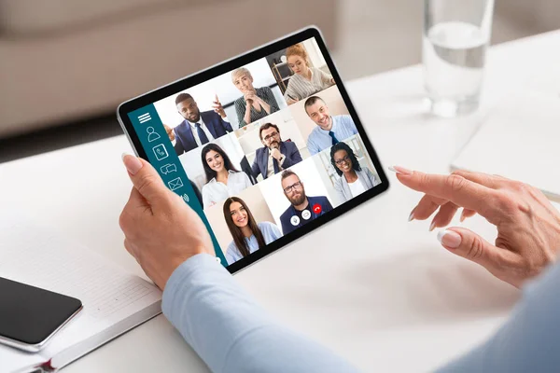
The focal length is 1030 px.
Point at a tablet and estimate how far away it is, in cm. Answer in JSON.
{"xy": [259, 146], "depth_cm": 107.5}
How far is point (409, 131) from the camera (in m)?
1.247
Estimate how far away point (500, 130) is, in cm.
122.6
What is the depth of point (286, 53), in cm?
110.7
